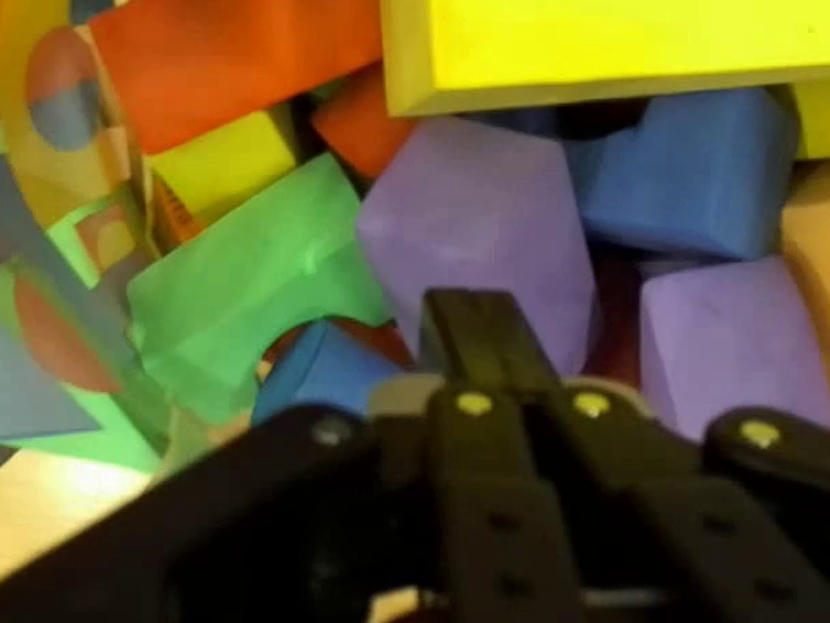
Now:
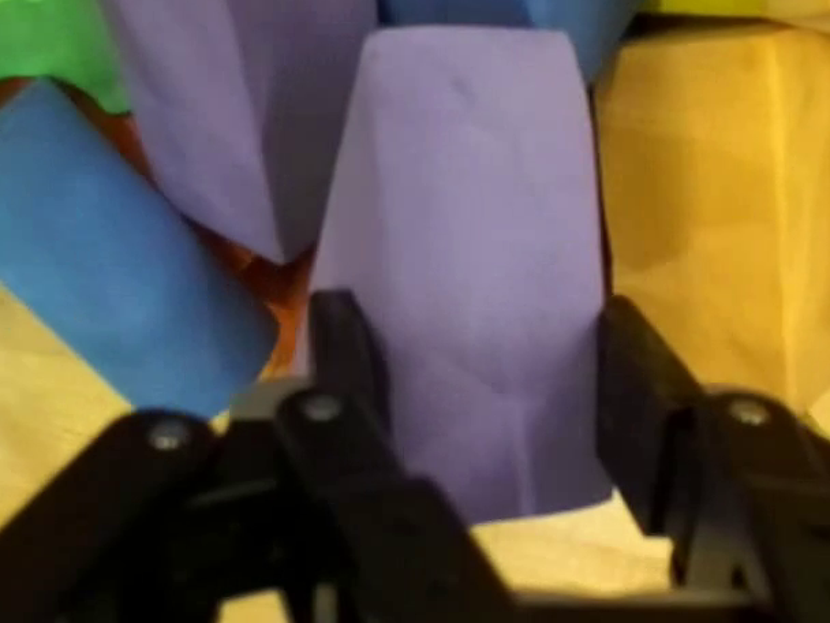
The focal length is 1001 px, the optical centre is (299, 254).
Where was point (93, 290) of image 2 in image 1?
hidden
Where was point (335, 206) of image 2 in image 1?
hidden
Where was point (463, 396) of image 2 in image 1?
hidden
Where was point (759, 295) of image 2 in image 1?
out of view
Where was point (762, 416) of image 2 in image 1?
on the gripper
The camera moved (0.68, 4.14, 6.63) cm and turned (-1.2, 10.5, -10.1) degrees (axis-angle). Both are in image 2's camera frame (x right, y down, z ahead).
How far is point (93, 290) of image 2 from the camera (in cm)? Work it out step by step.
Match in image 1: hidden, so can't triangulate
Depth ≈ 21.0 cm
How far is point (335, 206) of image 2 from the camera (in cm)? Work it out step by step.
Match in image 1: hidden, so can't triangulate
Depth ≈ 16.7 cm
